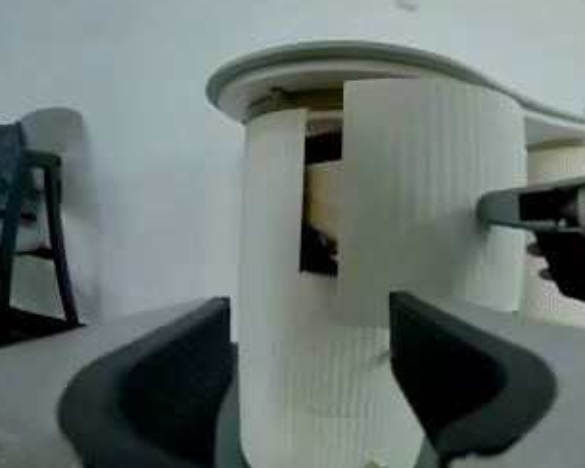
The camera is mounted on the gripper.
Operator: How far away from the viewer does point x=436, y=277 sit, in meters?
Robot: 0.234 m
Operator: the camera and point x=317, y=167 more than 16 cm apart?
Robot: Yes
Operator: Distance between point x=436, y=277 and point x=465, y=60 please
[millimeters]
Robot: 1060 mm
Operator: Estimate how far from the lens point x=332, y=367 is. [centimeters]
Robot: 39.8 cm
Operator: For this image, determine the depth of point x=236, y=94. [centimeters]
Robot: 37.7 cm
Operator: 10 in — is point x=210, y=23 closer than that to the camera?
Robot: No
